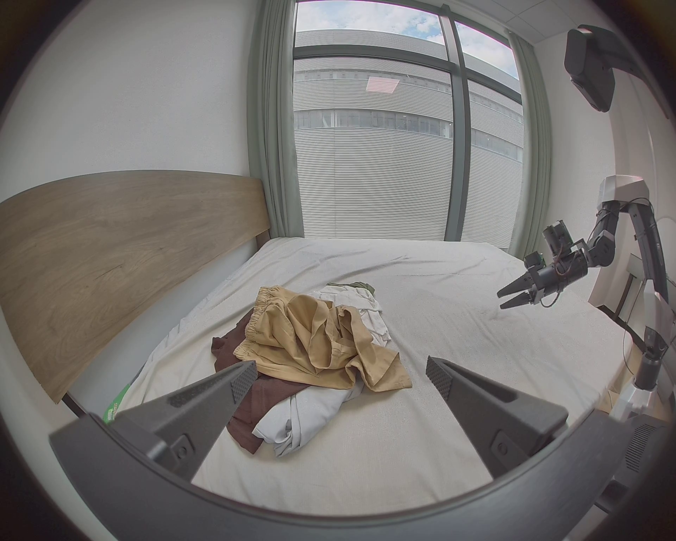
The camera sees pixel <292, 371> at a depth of 30.4 cm.
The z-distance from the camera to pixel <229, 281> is 70.0 cm.
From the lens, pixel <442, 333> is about 46.4 cm away.
